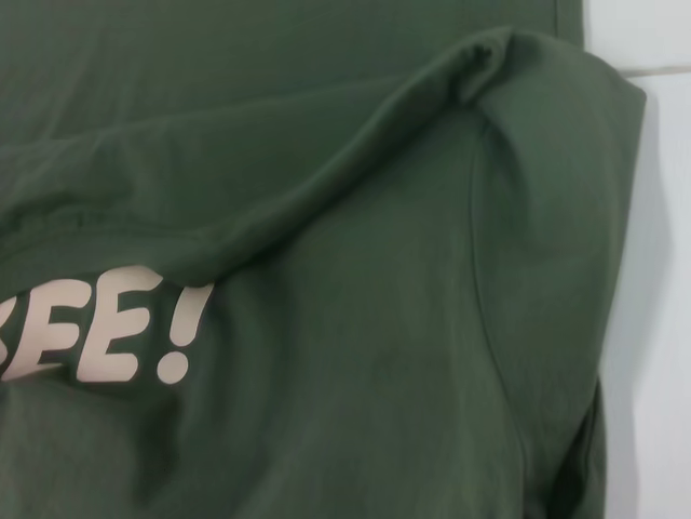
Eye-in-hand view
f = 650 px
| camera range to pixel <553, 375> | 9.0 in |
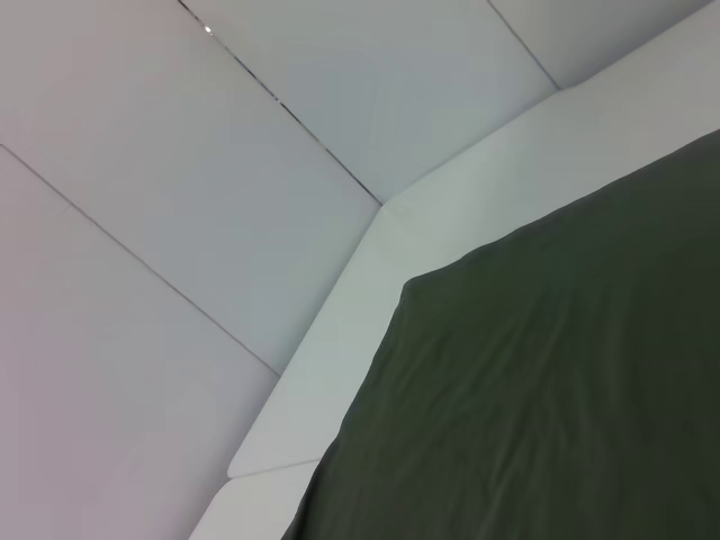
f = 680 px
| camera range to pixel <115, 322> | 35.7 in |
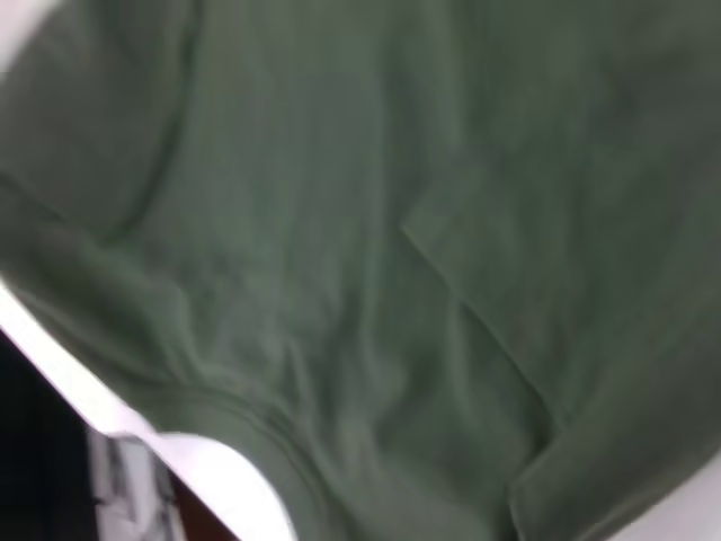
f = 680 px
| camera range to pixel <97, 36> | 18.7 in |
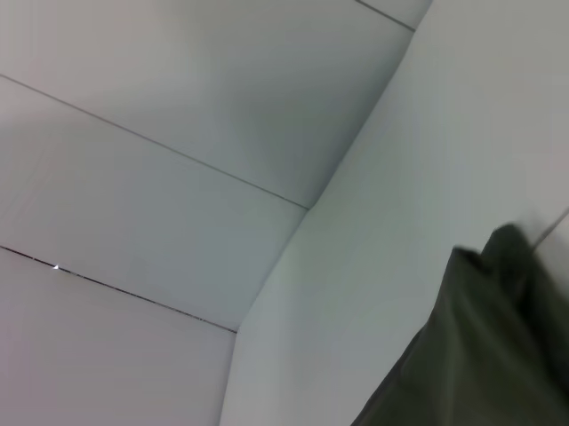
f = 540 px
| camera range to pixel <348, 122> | 39.0 in |
